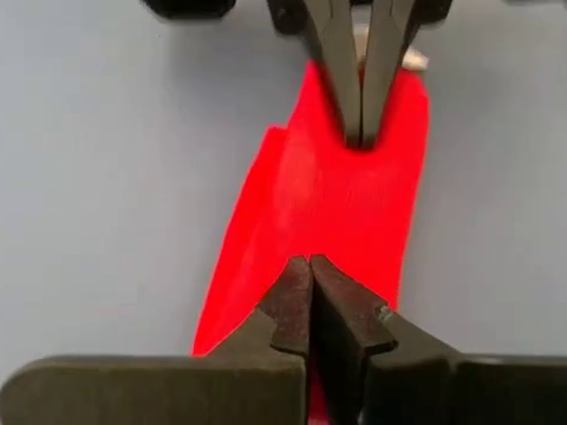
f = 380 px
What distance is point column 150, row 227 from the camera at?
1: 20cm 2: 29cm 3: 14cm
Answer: 3
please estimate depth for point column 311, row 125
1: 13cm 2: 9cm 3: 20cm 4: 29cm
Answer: 1
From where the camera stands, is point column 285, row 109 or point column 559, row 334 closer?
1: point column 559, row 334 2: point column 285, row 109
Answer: 1
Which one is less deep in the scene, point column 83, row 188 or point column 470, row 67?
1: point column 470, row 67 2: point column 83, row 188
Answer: 2
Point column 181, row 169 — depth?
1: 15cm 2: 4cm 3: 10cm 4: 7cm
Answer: 1
